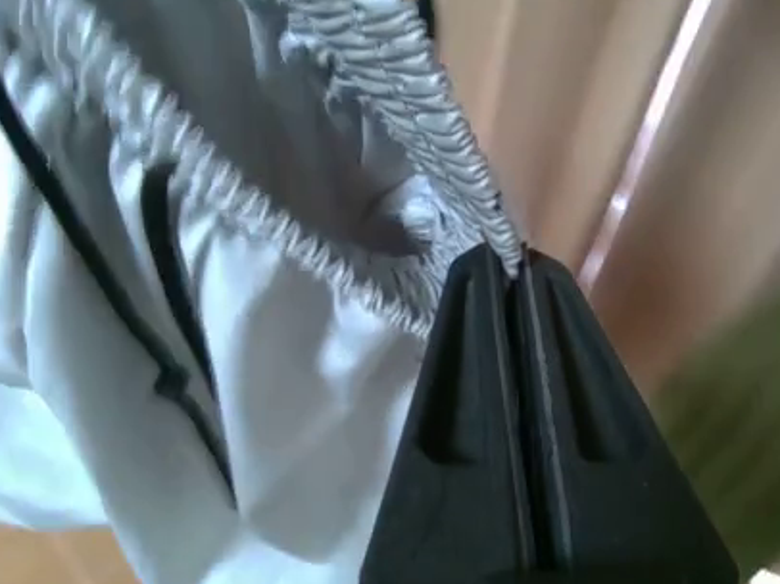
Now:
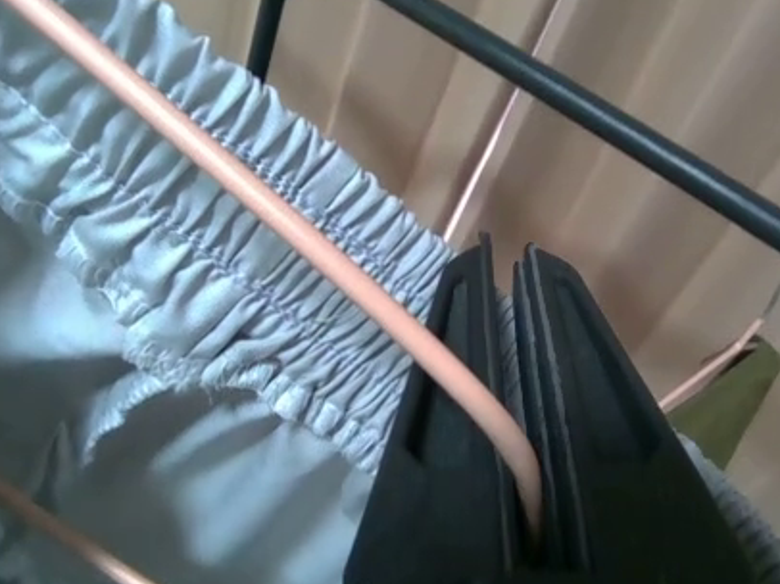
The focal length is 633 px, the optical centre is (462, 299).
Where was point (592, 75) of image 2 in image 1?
out of view
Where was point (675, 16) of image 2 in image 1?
out of view
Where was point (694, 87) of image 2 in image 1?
out of view
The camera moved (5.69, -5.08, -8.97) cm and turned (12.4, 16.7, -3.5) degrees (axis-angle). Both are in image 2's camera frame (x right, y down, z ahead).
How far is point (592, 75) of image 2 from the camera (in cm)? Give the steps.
In image 1: out of view, so can't triangulate
Estimated depth ≈ 63.1 cm
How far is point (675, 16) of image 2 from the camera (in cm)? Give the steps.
In image 1: out of view, so can't triangulate
Estimated depth ≈ 58.1 cm
